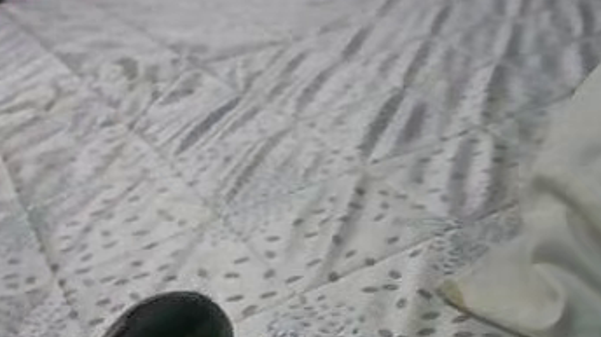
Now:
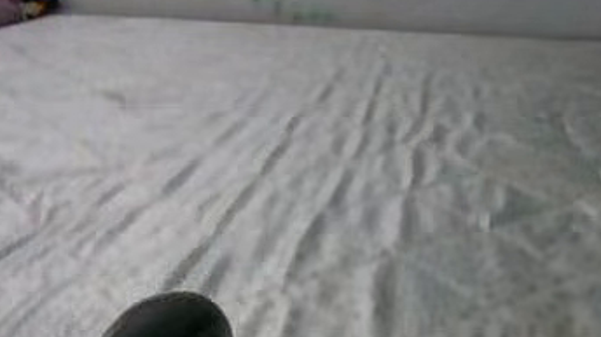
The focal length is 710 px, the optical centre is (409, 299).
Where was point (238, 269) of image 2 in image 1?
[435, 115]
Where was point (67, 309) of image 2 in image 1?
[289, 154]
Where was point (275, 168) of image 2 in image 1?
[443, 29]
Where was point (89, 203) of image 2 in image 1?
[279, 70]
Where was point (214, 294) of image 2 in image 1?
[418, 136]
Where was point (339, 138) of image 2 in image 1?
out of view
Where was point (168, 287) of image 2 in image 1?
[374, 132]
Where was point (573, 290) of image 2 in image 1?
out of view
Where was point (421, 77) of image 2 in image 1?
out of view
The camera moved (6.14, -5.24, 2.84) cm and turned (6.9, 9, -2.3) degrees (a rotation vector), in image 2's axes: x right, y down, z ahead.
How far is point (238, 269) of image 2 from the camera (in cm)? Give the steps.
In image 1: (435, 115)
Lens distortion: small
With the camera's turn undone = (435, 115) rotated by (-6.9, -9, 2.3) degrees = (329, 202)
Parallax in x = 329 - 238 = 91 px
Pixels from centre = 329 - 409 = -80 px
Depth = (focal length * move right - pixels from centre * move ahead) / parallax = (710 * 6.14 - (-80) * 2.84) / 91 = (4359.4 - (-227.2)) / 91 = 4586.6 / 91 = 50.4 cm
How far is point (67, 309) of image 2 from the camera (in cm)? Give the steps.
In image 1: (289, 154)
Lens distortion: small
With the camera's turn undone = (289, 154) rotated by (-6.9, -9, 2.3) degrees = (178, 231)
Parallax in x = 178 - 67 = 111 px
Pixels from centre = 178 - 409 = -231 px
Depth = (focal length * move right - pixels from centre * move ahead) / parallax = (710 * 6.14 - (-231) * 2.84) / 111 = (4359.4 - (-656.04)) / 111 = 5015.44 / 111 = 45.2 cm
